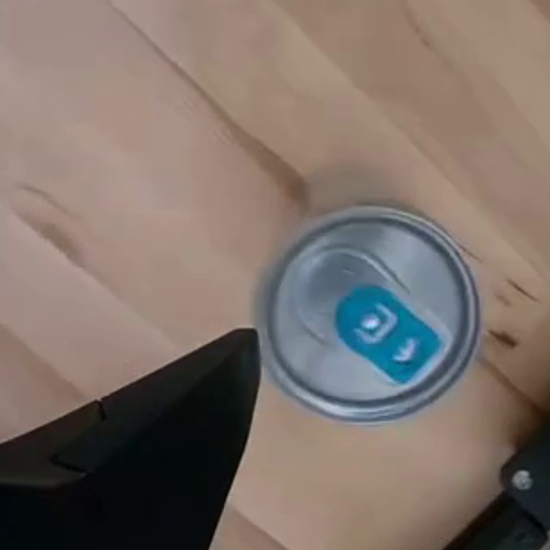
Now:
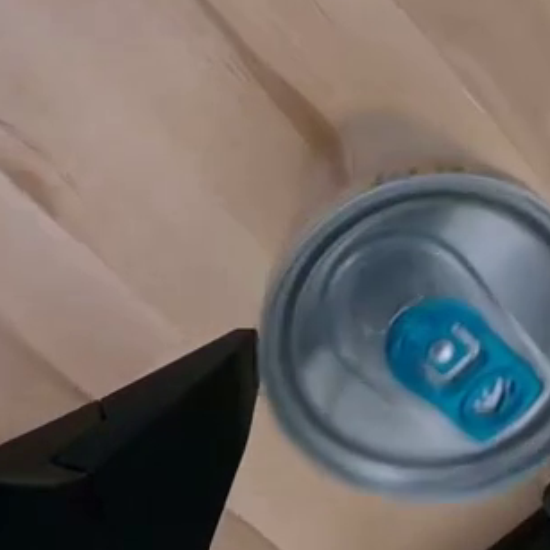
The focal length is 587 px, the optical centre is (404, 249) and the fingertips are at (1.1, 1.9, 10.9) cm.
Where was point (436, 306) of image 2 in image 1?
[365, 292]
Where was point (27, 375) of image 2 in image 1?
[45, 390]
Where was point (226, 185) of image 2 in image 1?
[216, 228]
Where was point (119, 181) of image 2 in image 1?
[127, 228]
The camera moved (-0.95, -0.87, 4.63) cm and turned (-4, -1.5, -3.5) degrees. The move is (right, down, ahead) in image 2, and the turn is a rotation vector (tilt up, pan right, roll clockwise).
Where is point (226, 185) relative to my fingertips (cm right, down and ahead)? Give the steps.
Match in image 1: (216, 228)
Lens distortion: small
With the camera's turn undone = (216, 228) rotated by (4, 1.5, 3.5) degrees = (235, 176)
Parallax in x = 235 - 226 = 9 px, too small to triangulate
Depth ≈ 20.6 cm
Right of the camera = (x - centre x) * depth / focal length = (226 - 404) * 20.6 / 587 = -6.2 cm
Down from the camera = (y - centre y) * depth / focal length = (185 - 249) * 20.6 / 587 = -2.2 cm
From the fingertips = (right, down, depth) - fingertips = (-6.2, -2.2, 20.6) - (1.1, 1.9, 10.9) = (-7.3, -4.1, 9.7) cm
Between the fingers? no
